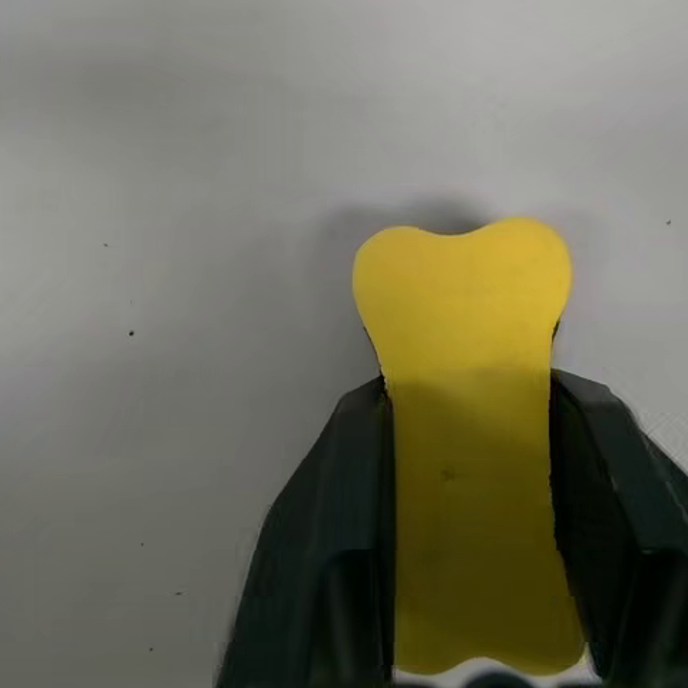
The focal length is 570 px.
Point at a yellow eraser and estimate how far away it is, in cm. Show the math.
Pixel: (462, 311)
Edges: (460, 236), (474, 655)
Span in the image = √((474 - 460)² + (655 - 236)²) = 419 px
True span ≈ 6.3 cm
Depth = focal length × true span / span in the image = 570 × 6.3 / 419 = 8.6 cm
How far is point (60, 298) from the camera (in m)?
0.103
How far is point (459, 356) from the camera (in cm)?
8.6
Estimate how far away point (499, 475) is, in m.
0.084
